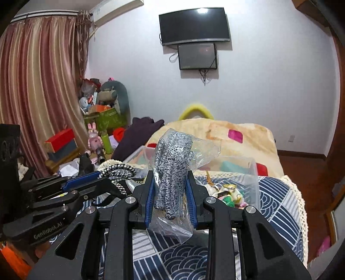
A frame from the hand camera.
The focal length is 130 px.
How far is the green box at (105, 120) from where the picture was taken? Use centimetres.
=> About 144.3 cm.
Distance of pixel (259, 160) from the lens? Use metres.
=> About 0.480 m.
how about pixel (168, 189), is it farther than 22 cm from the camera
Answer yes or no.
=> No.
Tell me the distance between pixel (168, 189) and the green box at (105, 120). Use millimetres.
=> About 1559 mm.
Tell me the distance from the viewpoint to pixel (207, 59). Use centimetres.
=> About 109.0 cm.
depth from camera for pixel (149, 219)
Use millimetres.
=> About 72 mm.
